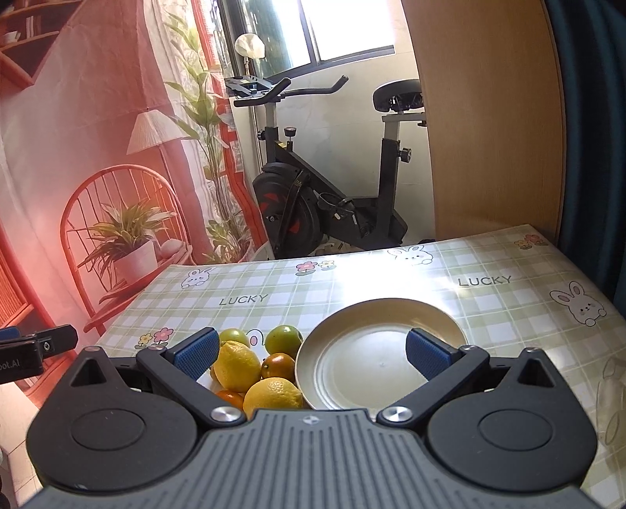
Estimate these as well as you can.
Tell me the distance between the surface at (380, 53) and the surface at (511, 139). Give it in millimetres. My estimate is 865 mm.
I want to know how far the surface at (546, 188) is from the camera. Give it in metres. Estimated at 0.436 m.
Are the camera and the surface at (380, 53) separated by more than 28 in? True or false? true
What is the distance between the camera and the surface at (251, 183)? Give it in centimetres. Depth: 134.3 cm.
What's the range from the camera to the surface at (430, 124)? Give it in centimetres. It's roughly 53.5 cm from the lens.
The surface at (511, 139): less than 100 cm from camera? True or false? true
